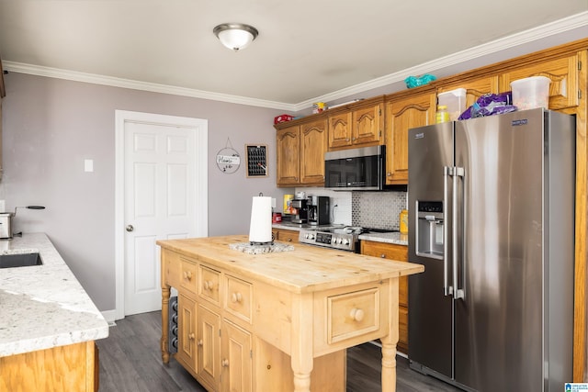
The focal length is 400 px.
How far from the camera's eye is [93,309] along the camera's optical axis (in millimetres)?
1223

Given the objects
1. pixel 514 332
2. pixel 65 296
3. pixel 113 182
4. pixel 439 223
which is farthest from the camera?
pixel 113 182

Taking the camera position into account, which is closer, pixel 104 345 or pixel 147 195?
pixel 104 345

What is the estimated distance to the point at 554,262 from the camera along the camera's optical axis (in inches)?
88.8

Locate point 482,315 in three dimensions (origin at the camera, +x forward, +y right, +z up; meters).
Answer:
(2.46, 1.17, -0.74)

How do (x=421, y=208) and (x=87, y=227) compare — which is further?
(x=87, y=227)

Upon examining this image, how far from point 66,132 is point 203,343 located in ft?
8.49

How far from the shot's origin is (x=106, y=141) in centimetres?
397

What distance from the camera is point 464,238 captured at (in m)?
2.55

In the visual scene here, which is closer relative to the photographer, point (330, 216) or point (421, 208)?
point (421, 208)

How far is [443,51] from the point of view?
328 cm

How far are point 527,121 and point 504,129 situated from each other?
0.42 ft

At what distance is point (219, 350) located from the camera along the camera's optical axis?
2246 millimetres

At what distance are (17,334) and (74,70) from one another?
11.2ft

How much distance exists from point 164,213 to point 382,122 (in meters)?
2.51

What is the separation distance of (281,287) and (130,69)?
299 centimetres

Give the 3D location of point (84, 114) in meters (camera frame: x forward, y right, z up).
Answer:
(3.87, -2.03, 0.80)

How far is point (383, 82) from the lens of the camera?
4.04m

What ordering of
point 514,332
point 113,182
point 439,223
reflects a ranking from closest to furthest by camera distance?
point 514,332 → point 439,223 → point 113,182

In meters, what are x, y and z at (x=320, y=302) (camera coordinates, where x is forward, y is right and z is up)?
(1.59, 0.10, -0.43)

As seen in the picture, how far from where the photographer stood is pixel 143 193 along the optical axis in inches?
167

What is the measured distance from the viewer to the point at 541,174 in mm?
2182

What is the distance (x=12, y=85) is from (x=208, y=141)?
6.18 feet
